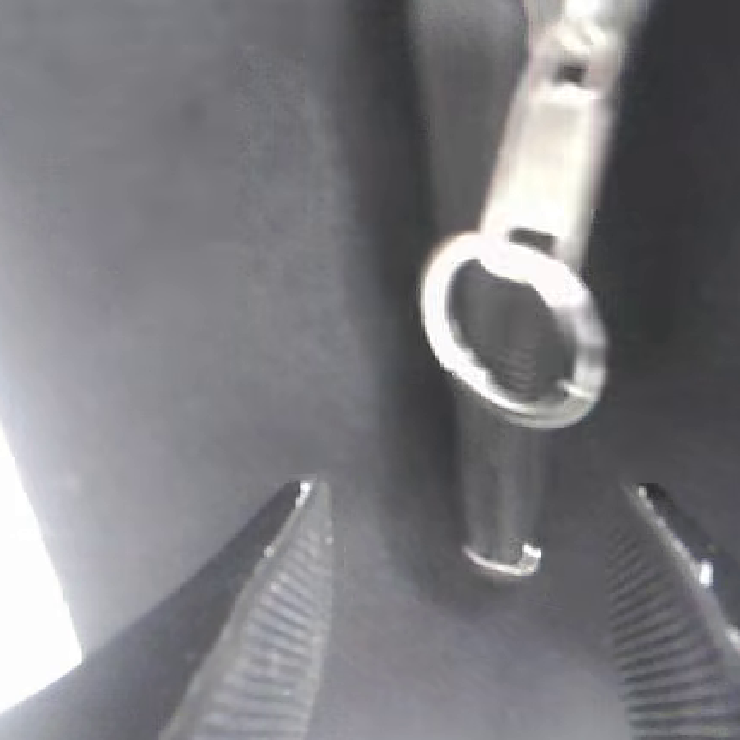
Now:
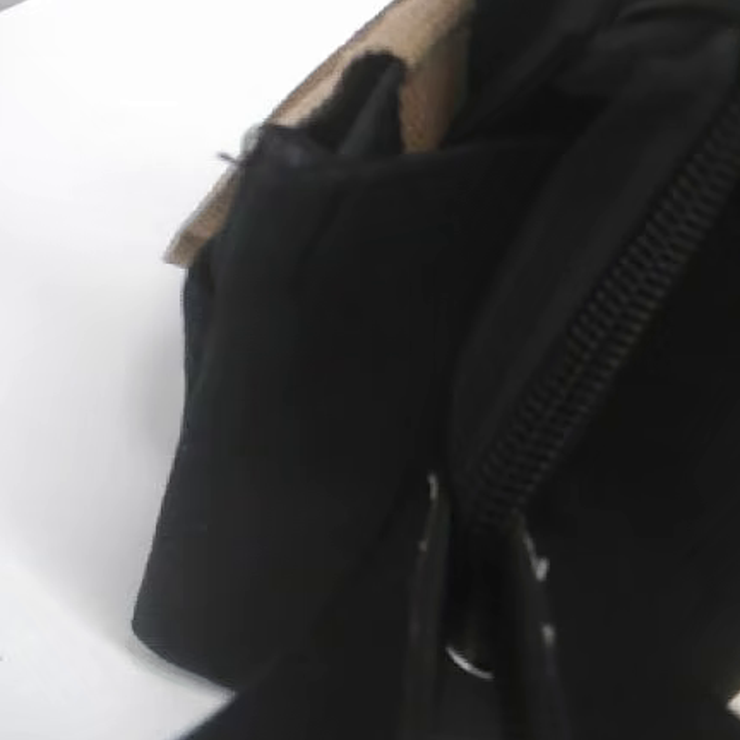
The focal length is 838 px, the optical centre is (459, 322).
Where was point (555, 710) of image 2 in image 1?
on the gripper
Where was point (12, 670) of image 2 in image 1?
out of view
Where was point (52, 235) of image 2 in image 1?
out of view
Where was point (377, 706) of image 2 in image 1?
on the gripper
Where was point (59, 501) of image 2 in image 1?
out of view
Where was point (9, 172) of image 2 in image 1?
out of view
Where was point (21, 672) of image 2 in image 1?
out of view
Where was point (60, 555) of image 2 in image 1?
out of view
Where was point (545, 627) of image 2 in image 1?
on the gripper
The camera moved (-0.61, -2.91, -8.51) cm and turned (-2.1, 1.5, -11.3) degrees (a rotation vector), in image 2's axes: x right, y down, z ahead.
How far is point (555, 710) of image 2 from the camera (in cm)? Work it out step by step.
Same point in image 1: it moves with the camera, so can't triangulate
Depth ≈ 6.7 cm
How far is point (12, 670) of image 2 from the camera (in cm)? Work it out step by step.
Same point in image 1: out of view, so can't triangulate
Depth ≈ 19.1 cm
